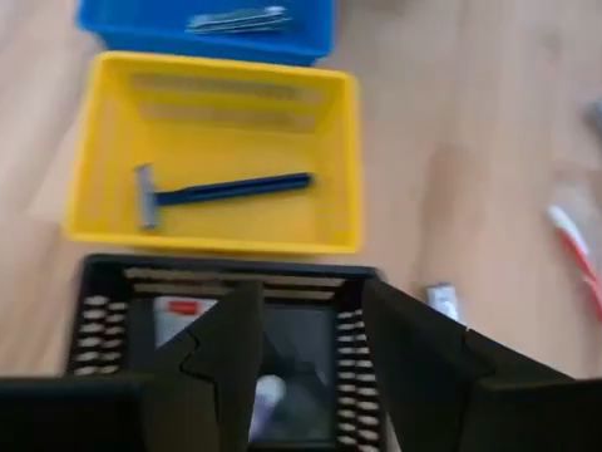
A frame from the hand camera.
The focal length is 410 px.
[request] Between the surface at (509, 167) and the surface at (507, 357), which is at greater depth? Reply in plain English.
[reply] When the surface at (509, 167) and the surface at (507, 357) are compared by camera distance, the farther is the surface at (509, 167).
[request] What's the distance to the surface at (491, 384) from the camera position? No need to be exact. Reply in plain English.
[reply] The z-distance from the camera to the surface at (491, 384) is 6 centimeters.
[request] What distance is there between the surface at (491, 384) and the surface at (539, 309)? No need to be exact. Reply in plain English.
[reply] Straight-line distance, the surface at (491, 384) to the surface at (539, 309): 27 centimeters.
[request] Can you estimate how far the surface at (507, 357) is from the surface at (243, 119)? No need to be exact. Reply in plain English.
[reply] Between the surface at (243, 119) and the surface at (507, 357), the distance is 24 centimeters.
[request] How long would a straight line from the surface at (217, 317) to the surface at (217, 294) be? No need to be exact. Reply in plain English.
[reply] The real-world distance between the surface at (217, 317) and the surface at (217, 294) is approximately 16 centimeters.
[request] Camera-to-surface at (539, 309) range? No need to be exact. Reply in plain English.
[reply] The camera is separated from the surface at (539, 309) by 29 centimeters.
